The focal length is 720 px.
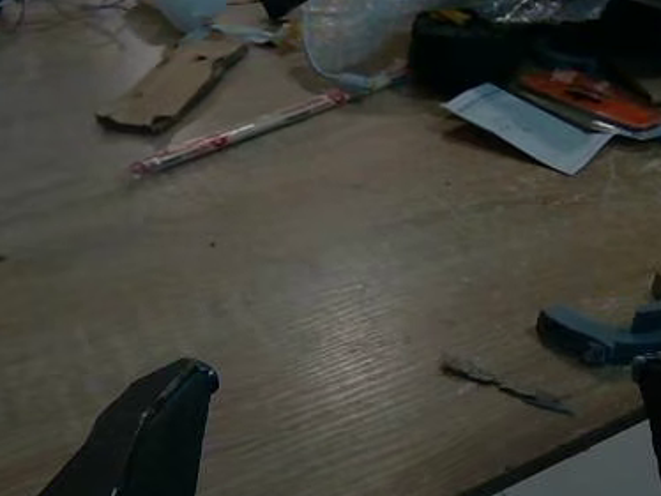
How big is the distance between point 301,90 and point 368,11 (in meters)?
0.073

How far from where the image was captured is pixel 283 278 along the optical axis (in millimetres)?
278

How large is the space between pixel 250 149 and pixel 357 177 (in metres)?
0.062

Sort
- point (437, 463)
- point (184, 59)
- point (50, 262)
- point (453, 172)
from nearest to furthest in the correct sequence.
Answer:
point (437, 463) < point (50, 262) < point (453, 172) < point (184, 59)

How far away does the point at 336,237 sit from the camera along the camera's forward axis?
30.4 cm

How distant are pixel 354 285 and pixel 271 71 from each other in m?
0.239

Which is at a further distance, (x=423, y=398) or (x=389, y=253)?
(x=389, y=253)

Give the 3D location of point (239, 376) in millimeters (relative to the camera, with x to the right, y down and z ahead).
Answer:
(-29, 41, 230)

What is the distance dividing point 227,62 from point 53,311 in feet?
0.873

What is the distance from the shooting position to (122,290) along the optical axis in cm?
27.0

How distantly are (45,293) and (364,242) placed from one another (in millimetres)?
123

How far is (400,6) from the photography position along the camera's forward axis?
1.516ft

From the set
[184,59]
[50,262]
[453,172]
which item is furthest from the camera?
[184,59]

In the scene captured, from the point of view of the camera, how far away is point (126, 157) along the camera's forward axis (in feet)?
1.196

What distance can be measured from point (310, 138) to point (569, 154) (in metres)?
0.135

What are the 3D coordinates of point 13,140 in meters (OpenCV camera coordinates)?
(-0.161, -0.054, 0.381)

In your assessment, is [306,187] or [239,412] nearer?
[239,412]

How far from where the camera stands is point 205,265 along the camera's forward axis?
28.4 cm

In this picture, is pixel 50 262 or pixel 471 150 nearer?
pixel 50 262

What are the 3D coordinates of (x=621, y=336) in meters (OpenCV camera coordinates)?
(0.101, 0.031, 0.245)

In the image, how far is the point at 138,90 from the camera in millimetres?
431

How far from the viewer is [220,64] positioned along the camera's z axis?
0.477 meters

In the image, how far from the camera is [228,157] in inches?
14.43
